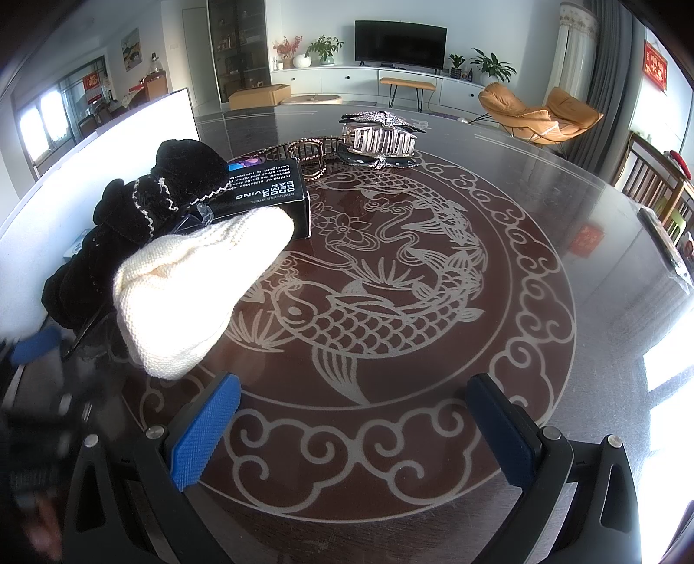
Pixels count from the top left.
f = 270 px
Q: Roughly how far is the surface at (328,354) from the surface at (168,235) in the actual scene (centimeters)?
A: about 9.2 centimetres
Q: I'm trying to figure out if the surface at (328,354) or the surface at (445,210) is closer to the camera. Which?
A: the surface at (328,354)
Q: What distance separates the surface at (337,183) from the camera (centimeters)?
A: about 21.7 centimetres
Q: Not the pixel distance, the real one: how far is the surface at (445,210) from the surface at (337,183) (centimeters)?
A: about 9.4 centimetres
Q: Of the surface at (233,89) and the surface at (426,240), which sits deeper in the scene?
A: the surface at (233,89)
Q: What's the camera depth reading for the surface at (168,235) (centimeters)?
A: about 9.4 centimetres
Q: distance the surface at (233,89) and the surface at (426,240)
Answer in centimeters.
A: about 355.9 centimetres
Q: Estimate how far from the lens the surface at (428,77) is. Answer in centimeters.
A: about 174.0 centimetres
